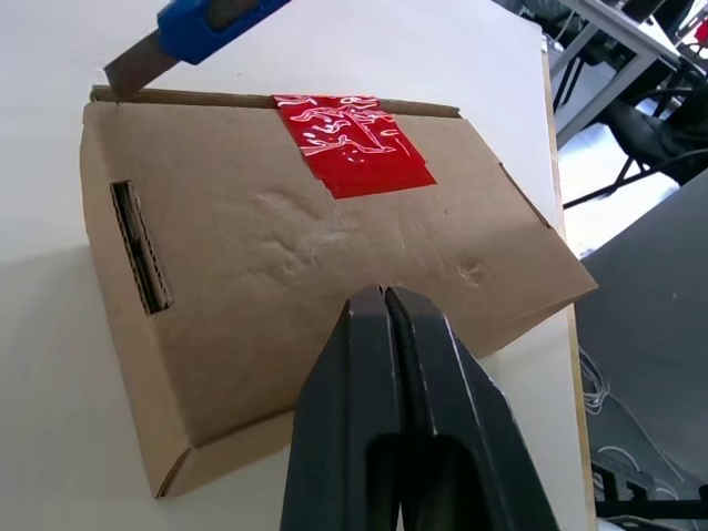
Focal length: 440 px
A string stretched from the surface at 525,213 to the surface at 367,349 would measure 11.6 centimetres.
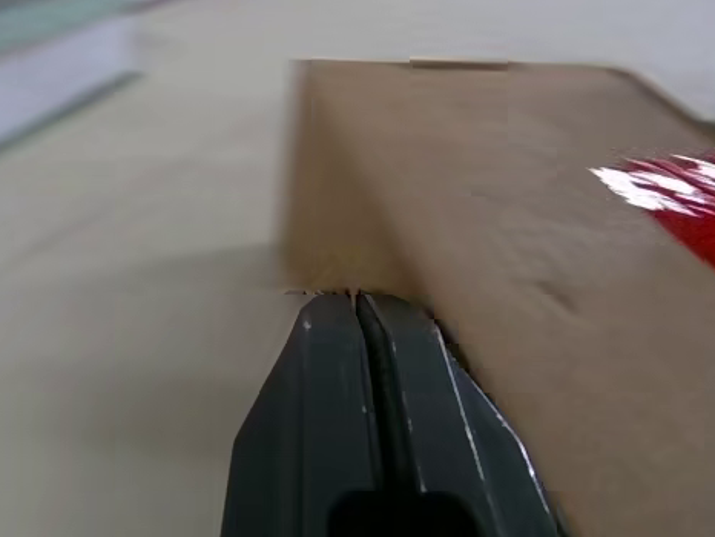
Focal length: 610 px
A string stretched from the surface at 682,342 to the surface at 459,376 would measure 4.0 centimetres.
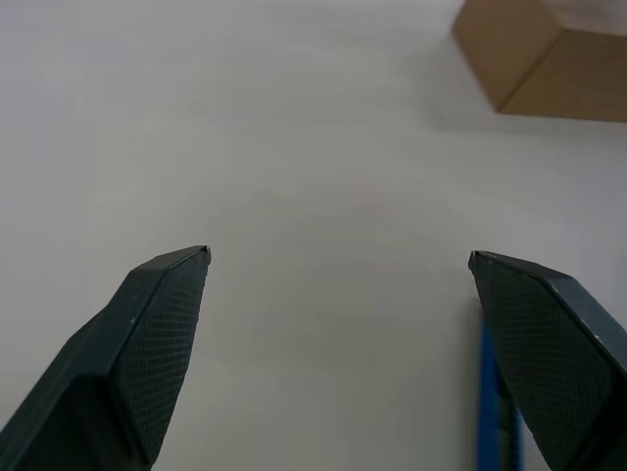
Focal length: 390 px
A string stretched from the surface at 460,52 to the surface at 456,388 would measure 21.3 centimetres.
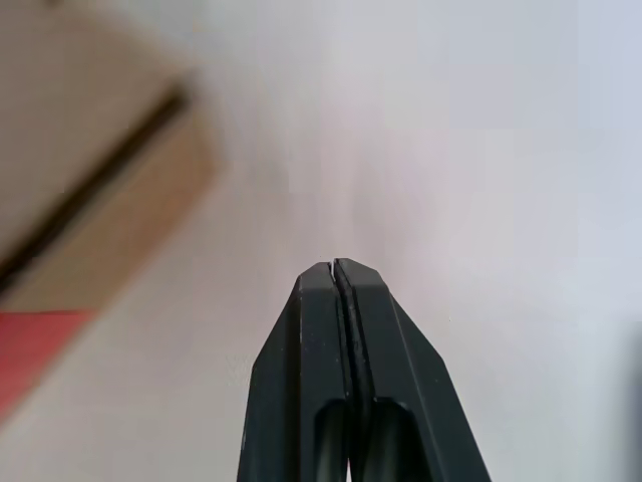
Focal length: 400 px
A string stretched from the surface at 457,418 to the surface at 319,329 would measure 2.5 centimetres.
